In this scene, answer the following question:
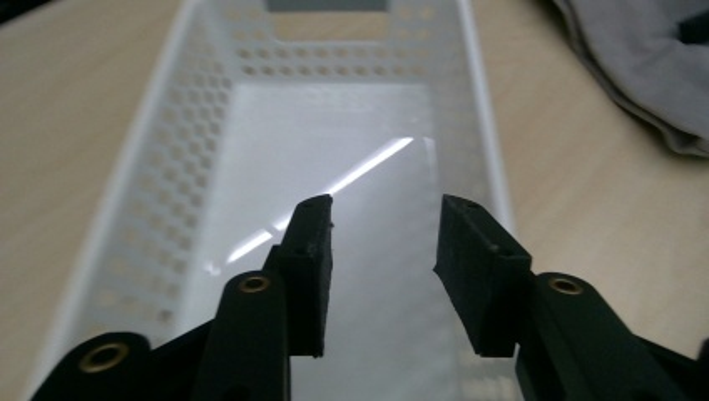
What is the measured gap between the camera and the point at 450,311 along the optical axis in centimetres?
20.4

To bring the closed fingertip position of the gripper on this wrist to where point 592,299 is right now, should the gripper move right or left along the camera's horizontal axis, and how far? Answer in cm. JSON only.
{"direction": "right", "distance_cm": 3.3}

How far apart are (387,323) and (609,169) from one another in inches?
7.13

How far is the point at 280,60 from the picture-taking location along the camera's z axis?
0.283 meters

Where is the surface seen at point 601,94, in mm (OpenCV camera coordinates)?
(186, -80, 272)

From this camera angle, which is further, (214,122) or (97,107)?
(97,107)

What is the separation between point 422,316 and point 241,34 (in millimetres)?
234

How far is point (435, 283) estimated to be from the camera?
212 mm

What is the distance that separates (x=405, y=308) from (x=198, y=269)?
0.127 m

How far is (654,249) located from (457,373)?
0.466 feet

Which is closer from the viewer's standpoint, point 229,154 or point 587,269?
point 587,269

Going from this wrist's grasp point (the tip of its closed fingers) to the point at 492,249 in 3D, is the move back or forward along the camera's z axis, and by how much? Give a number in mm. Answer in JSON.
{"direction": "back", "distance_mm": 40}

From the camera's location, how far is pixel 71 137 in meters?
0.273

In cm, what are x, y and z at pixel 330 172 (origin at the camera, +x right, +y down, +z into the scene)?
(-1.7, -1.9, 24.9)

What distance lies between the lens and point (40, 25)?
1.104 feet

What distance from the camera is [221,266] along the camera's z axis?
22.1 centimetres

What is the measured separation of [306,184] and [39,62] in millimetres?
274

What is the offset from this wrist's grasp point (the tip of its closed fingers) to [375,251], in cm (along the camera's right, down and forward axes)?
(0.3, 2.3, 10.8)

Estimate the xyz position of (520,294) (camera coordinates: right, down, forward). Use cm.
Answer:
(3.4, 1.9, 7.3)

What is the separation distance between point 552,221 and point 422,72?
14.3cm

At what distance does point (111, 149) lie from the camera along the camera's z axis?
26.6cm

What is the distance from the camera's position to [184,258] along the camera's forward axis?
0.706ft

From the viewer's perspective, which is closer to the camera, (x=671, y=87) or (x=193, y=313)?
(x=193, y=313)

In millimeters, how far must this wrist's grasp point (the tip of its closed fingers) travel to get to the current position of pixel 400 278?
109

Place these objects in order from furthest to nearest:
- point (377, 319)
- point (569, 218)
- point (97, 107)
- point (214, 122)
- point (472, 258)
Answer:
point (97, 107) → point (214, 122) → point (569, 218) → point (377, 319) → point (472, 258)

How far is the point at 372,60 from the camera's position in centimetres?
28.0

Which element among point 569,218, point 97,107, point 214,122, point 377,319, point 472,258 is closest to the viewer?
point 472,258
